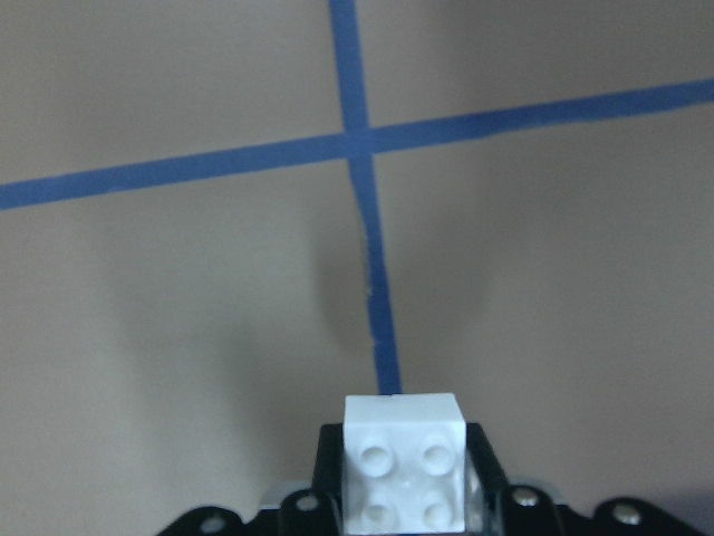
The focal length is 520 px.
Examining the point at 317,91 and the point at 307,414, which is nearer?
the point at 317,91

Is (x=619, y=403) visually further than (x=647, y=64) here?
Yes

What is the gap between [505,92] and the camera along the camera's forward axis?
0.659 feet

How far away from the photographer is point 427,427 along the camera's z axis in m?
0.138

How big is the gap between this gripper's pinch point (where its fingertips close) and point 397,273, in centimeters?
7.7

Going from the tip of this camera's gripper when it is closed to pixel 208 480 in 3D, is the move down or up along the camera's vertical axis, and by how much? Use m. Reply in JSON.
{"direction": "down", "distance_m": 0.035}

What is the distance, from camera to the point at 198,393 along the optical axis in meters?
0.221

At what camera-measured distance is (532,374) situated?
21.9 cm

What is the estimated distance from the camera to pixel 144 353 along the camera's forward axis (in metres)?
0.219

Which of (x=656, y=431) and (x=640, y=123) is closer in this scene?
(x=640, y=123)

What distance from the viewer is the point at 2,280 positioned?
0.215m

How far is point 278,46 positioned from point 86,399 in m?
0.168

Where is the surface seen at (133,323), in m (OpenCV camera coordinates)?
(-0.095, 0.022, 0.217)

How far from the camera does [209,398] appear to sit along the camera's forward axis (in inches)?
8.73

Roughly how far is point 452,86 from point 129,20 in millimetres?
127

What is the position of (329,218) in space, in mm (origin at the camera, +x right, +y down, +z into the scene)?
(-12, -21, 209)

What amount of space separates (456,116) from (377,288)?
0.075 meters

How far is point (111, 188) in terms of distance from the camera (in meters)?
0.208

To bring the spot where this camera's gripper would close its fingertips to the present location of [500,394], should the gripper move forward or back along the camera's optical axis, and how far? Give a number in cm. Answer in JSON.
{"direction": "forward", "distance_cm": 6.0}

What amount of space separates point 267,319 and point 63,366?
9.0 centimetres

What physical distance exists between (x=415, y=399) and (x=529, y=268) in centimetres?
8.9

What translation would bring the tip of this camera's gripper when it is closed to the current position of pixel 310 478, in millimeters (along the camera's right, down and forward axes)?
(-34, 33, 66)

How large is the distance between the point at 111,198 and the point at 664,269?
22.7cm

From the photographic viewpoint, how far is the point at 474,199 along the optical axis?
0.208 metres

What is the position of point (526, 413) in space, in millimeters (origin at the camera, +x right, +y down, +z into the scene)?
(71, 61, 222)
